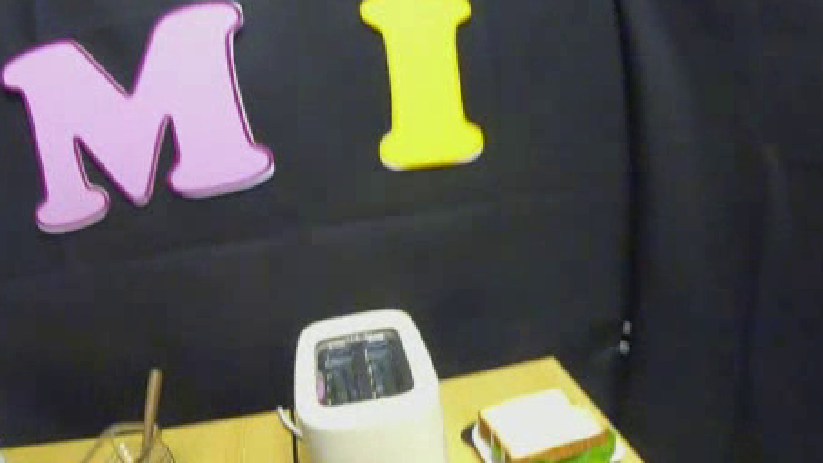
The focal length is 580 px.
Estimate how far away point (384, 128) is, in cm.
79.3
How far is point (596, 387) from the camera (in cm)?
107.2
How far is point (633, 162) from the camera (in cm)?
89.4
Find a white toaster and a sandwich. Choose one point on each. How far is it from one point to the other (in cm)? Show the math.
White toaster: at (367, 405), depth ≈ 49.3 cm
Sandwich: at (545, 442), depth ≈ 55.6 cm
Difference in the image plane ≈ 19.0 cm
Depth difference = 55.6 - 49.3 = 6.3 cm
Straight-line distance = √(difference in the image plane² + depth difference²) = √(19.0² + 6.3²) = 20.0 cm
